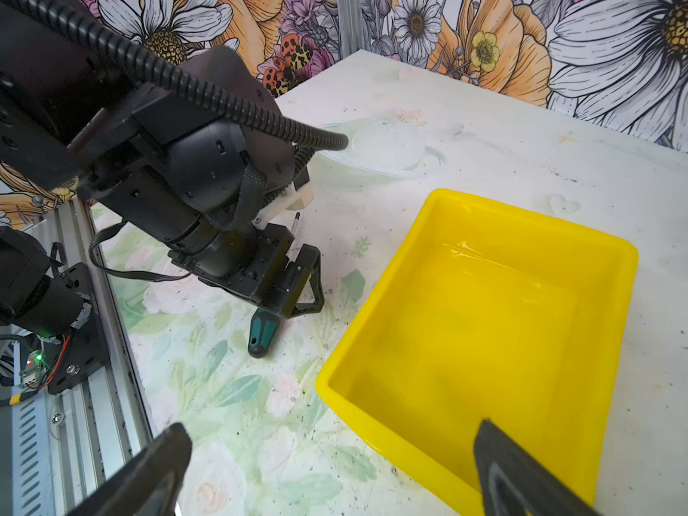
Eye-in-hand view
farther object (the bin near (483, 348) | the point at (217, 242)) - the bin near (483, 348)
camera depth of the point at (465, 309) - 32.2 centimeters
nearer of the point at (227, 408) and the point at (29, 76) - the point at (29, 76)
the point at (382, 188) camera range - 45.7 centimeters
